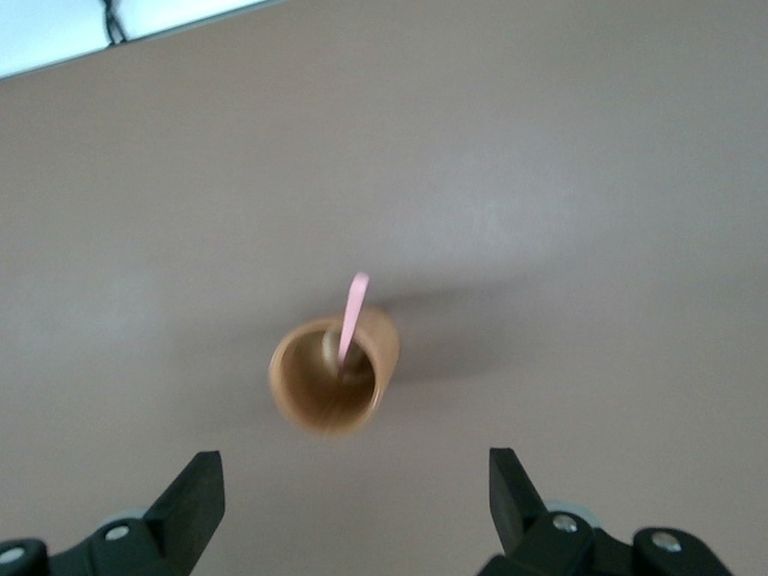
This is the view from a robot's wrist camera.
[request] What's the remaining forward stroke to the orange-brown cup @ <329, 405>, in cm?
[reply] 21.1cm
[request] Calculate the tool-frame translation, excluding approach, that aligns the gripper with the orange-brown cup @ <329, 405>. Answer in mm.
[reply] Left: 34mm and down: 59mm
